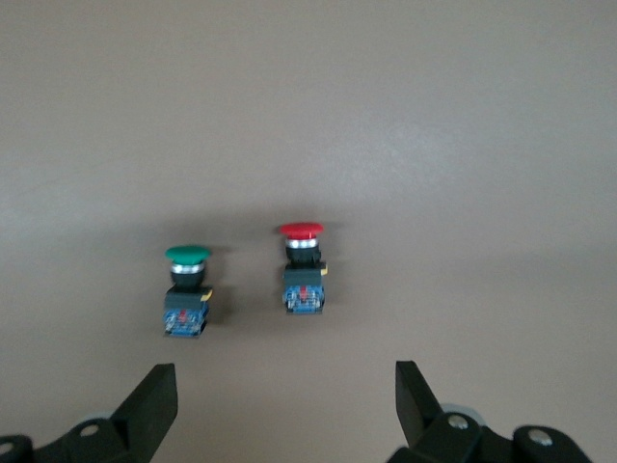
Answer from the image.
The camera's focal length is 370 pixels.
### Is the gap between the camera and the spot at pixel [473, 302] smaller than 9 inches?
Nope.

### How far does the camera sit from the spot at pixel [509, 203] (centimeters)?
That's 34 centimeters.

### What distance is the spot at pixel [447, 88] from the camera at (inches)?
Estimated at 13 inches.

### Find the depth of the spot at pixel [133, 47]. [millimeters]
The camera is 337 millimeters from the spot at pixel [133, 47].

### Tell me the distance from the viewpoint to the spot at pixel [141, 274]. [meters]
Its depth is about 0.36 meters.

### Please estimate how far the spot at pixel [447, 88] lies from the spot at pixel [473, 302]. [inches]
About 8 inches apart.

